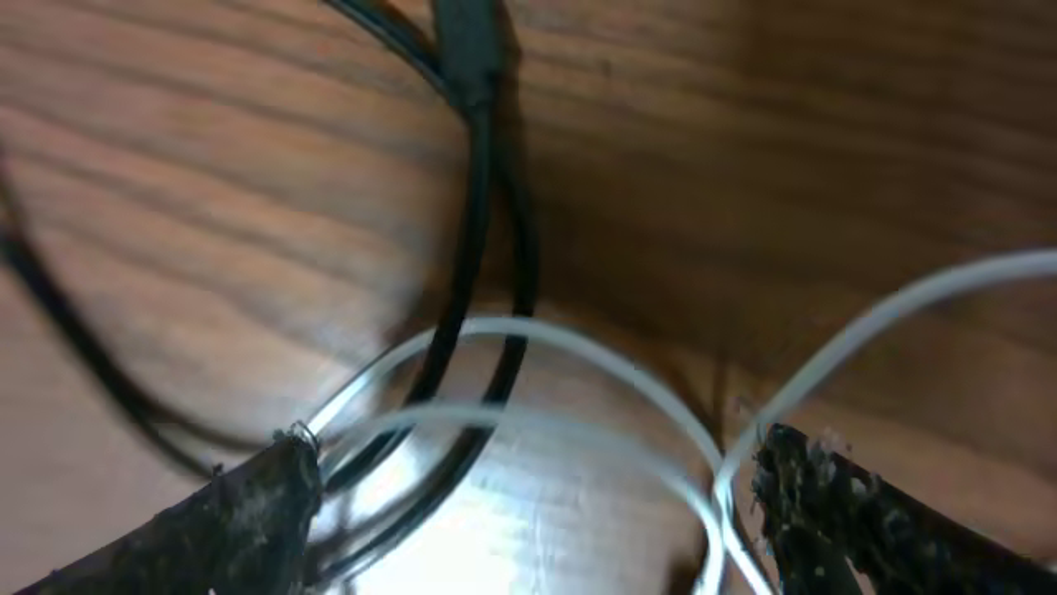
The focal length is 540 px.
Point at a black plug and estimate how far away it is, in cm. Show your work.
Location: (471, 48)
Edges: (441, 58), (505, 48)
Apparent size = √((505 − 441)² + (58 − 48)²) = 65 px
Physical size ≈ 1.4 cm
Depth = focal length × physical size ÷ apparent size = 540 × 1.4 ÷ 65 = 11.6 cm
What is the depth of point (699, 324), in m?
0.12
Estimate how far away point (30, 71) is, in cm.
12.3
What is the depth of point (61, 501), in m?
0.14
